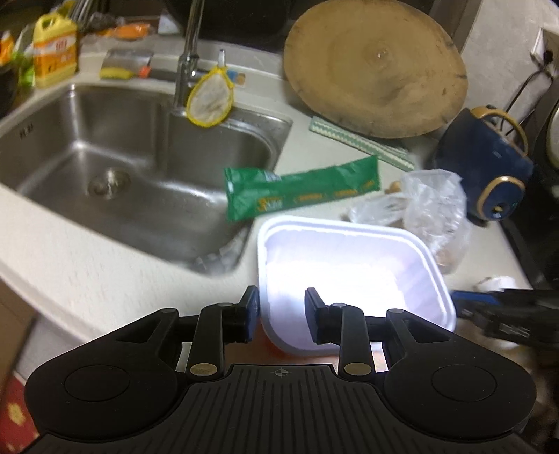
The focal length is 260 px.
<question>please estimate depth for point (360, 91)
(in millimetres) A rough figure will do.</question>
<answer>roughly 458 mm</answer>
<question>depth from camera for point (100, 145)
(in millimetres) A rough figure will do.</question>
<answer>roughly 577 mm</answer>
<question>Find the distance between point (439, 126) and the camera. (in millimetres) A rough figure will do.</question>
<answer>roughly 448 mm</answer>
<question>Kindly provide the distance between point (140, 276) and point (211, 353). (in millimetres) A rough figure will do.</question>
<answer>roughly 168 mm</answer>
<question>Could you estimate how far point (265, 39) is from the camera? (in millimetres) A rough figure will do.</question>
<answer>roughly 468 mm</answer>
